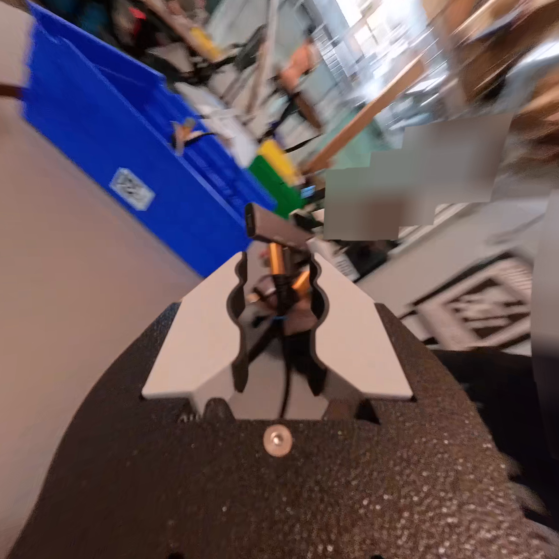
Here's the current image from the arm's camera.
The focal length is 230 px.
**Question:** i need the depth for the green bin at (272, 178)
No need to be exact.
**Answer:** 724 mm from the camera.

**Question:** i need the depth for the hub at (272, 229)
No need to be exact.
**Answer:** 150 mm from the camera.

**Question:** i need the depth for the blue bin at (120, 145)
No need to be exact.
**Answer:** 250 mm from the camera.

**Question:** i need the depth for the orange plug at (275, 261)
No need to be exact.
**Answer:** 153 mm from the camera.

